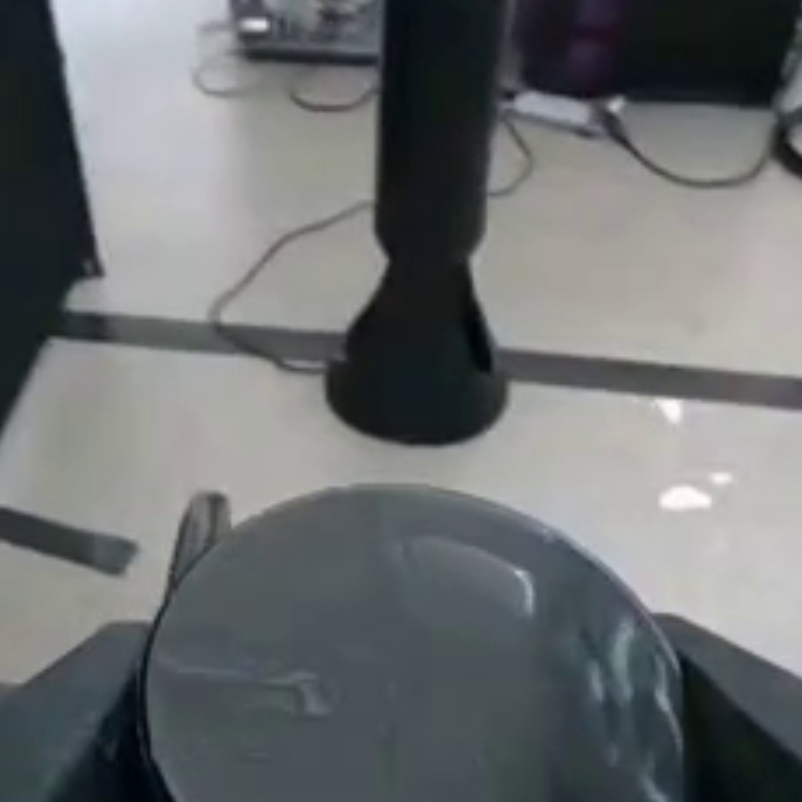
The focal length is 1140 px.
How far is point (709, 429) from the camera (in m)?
1.570
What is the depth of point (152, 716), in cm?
8.6
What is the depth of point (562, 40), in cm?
213.2
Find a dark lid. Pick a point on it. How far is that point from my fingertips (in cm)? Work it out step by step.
Where the fingertips would meet: pixel (376, 682), depth ≈ 11.0 cm
Dark lid: pixel (415, 688), depth ≈ 8.8 cm
Ahead = object depth − fingertip depth = 8.8 − 11.0 = -2.2 cm
Right of the fingertips ≈ 0.1 cm
Down from the fingertips ≈ -0.3 cm
Distance = √(ahead² + right² + down²) = √((-2.2)² + 0.1² + (-0.3)²) = 2.2 cm
